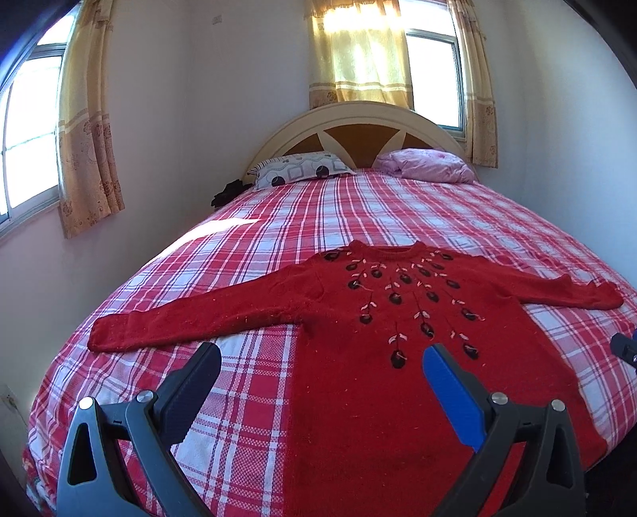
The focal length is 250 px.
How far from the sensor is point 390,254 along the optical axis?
47.2 centimetres

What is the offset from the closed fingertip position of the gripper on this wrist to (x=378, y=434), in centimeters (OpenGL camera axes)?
(5.3, -11.3, -5.4)

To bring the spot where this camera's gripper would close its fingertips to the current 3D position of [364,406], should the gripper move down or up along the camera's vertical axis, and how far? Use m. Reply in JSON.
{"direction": "down", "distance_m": 0.096}

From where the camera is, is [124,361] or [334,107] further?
[334,107]

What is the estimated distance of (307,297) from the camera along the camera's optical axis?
0.380m

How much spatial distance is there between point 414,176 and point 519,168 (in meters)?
1.369

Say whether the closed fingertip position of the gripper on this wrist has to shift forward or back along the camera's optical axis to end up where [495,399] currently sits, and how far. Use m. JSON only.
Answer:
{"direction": "back", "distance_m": 0.069}

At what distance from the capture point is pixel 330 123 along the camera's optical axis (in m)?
1.557

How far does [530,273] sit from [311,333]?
0.477 meters

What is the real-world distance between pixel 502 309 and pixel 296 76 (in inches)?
78.01

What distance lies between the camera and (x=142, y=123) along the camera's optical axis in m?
1.084

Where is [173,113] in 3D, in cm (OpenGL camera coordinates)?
(-117.7, 127.7, -137.3)

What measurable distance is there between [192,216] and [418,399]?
6.917 ft

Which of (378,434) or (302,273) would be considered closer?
(378,434)

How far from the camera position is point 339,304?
0.361m

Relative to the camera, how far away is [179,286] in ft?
1.465

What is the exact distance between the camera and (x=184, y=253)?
59.0 centimetres

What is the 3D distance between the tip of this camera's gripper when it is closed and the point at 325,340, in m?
0.174

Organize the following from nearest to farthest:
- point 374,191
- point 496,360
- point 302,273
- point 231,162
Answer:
point 496,360
point 302,273
point 374,191
point 231,162

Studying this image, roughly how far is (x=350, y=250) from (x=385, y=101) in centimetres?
164.9

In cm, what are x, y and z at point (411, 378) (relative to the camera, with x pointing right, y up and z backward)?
(9.8, -11.4, -23.6)

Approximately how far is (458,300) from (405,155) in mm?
1290

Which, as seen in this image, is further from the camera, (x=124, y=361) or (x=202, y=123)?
(x=202, y=123)

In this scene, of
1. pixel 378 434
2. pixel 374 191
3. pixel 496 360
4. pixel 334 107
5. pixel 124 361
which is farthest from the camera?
pixel 334 107

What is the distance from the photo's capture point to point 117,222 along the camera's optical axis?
3.388 feet

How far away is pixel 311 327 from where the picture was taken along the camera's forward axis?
0.319 meters

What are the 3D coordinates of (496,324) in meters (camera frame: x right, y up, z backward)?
(0.252, -0.073, -0.281)
